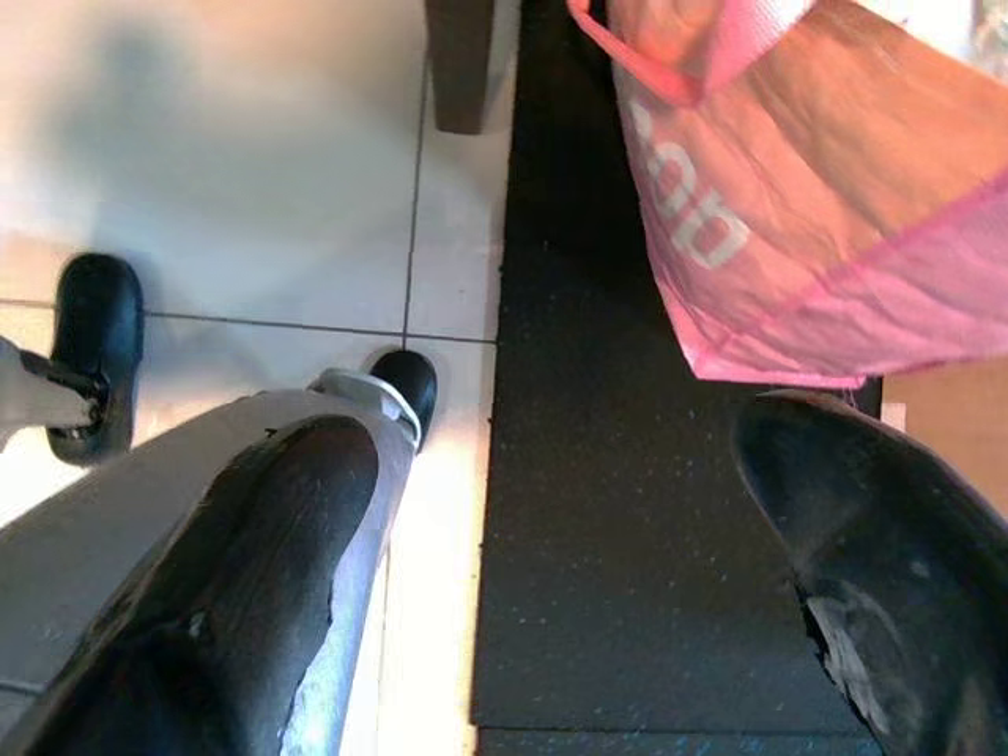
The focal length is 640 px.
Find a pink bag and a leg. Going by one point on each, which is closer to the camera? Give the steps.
Pink bag: at (821, 158), depth ≈ 26.3 cm
Leg: at (460, 24), depth ≈ 42.2 cm
Depths: 26.3 < 42.2
Closer: pink bag
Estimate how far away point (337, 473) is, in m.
0.092
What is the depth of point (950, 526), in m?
0.064
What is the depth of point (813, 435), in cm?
8.4
